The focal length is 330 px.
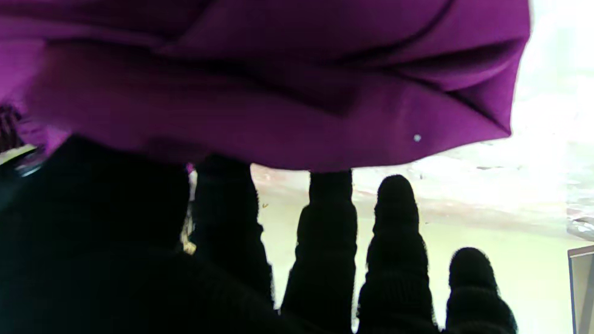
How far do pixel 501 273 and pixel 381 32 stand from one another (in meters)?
0.578

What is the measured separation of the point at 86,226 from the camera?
0.063m

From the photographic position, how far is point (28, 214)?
6.2 centimetres

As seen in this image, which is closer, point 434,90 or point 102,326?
point 102,326

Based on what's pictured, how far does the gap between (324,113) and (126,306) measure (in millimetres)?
64

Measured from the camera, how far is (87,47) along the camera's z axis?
0.270ft

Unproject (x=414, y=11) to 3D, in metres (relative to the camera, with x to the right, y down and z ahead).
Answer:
(0.026, -0.034, 0.071)

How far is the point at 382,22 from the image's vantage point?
74 mm

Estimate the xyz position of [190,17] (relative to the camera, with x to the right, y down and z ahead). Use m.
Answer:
(-0.025, -0.035, 0.078)

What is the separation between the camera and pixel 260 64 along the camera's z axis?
8.9cm

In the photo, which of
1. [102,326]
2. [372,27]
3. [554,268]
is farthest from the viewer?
[554,268]

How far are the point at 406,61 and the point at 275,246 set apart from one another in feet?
2.269

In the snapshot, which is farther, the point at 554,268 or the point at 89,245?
the point at 554,268

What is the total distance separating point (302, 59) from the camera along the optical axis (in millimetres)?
87

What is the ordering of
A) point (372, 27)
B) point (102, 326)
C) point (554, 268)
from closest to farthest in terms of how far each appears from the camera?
point (102, 326) → point (372, 27) → point (554, 268)

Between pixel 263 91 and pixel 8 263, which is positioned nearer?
pixel 8 263

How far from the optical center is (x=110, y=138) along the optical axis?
0.078 metres

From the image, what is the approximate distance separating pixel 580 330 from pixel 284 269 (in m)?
0.499

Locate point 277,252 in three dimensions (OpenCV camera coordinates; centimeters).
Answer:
(-4.2, 18.8, 73.4)

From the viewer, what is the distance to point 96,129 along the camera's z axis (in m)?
0.078

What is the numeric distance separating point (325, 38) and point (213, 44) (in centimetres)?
2.8

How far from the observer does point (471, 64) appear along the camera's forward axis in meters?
0.082
